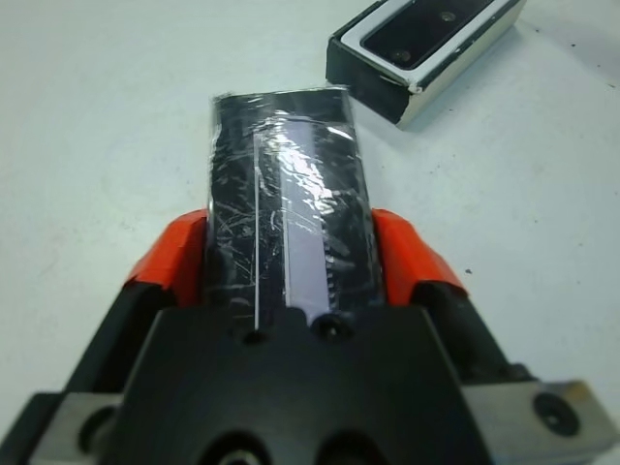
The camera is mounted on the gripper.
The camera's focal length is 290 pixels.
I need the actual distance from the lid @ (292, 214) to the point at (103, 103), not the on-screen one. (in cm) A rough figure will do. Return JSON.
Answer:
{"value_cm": 14}
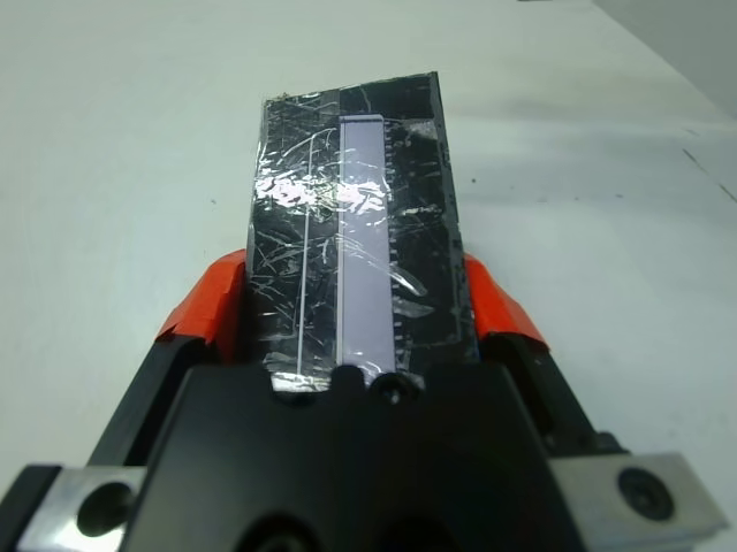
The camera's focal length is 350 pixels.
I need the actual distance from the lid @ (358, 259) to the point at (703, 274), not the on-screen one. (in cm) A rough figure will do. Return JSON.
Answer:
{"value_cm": 16}
